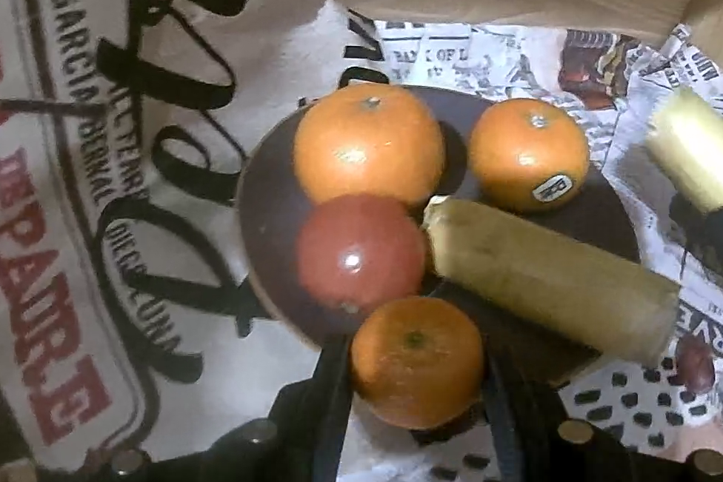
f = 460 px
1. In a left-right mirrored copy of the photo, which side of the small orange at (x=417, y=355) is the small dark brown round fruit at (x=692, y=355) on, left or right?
Left.
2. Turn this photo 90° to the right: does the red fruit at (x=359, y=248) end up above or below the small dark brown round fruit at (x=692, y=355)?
Above.
